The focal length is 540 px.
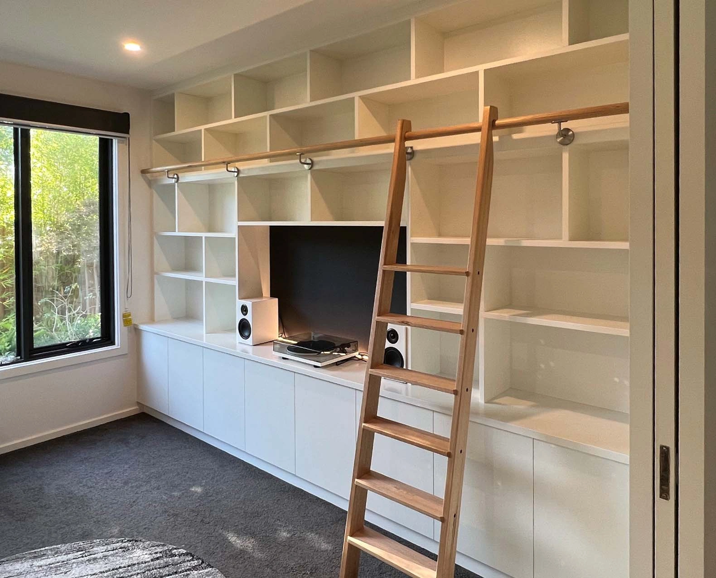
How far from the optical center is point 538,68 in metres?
2.26

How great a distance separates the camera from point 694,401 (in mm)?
1114

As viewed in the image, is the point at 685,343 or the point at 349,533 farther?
the point at 349,533

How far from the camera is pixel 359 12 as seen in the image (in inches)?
101

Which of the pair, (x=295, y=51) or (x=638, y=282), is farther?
(x=295, y=51)

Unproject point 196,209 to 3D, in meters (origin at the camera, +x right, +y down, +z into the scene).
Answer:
(-1.19, -0.59, 4.01)

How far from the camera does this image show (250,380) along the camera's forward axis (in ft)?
10.4

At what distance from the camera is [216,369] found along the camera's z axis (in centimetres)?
340

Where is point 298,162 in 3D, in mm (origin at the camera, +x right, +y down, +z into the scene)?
(-331, -701, 3016)

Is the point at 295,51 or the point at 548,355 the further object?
the point at 295,51

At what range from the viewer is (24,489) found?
2.95 metres

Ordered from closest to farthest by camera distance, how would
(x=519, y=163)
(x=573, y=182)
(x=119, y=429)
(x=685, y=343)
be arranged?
(x=685, y=343)
(x=573, y=182)
(x=519, y=163)
(x=119, y=429)

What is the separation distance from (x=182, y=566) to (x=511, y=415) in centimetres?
151

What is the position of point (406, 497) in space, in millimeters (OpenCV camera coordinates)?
(181, 775, 2016)

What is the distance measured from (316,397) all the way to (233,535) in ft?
2.42

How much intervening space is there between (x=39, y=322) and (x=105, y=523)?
1.68m

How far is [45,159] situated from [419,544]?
10.8ft

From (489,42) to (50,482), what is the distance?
3.27 metres

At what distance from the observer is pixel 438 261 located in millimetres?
2697

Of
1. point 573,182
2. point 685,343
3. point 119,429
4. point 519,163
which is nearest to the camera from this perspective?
point 685,343

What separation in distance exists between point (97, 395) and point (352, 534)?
8.36ft

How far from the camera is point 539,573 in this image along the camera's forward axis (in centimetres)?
204

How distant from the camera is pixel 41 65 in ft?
11.3
